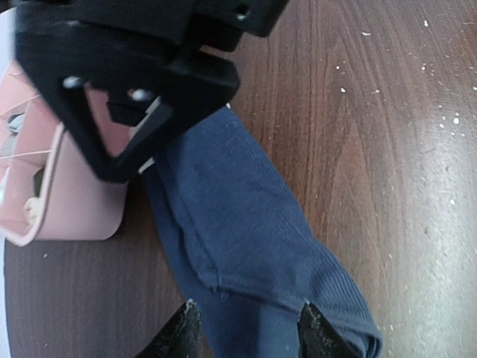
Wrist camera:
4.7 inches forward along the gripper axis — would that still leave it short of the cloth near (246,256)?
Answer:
No
